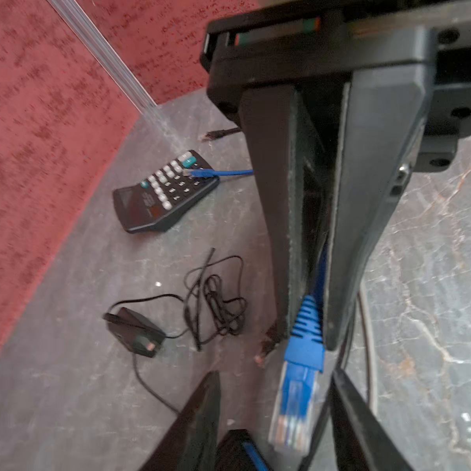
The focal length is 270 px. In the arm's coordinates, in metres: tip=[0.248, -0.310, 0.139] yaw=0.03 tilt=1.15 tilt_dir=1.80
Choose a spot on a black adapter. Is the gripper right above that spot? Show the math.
Black adapter: at (140, 336)
Where the gripper would land: (346, 417)
Gap right in the image ≈ -0.184 m
Gap up in the image ≈ 0.068 m
Image right, in the arm's axes = (cos(yaw), sin(yaw)) = (cos(0.03), sin(0.03)) = (1.000, 0.030)
Image up, in the arm's axes = (-sin(yaw), cos(yaw)) = (-0.030, 1.000)
Move = gap right × image right + gap up × image up = -0.184 × (1.000, 0.030) + 0.068 × (-0.030, 1.000) = (-0.186, 0.062) m
Target = tip + move = (0.248, -0.310) + (-0.186, 0.062) = (0.062, -0.248) m
Length of the move = √((-0.186)² + 0.062²) = 0.196 m
Lined up (within 0.02 m)? 0.196 ≥ 0.02, so no
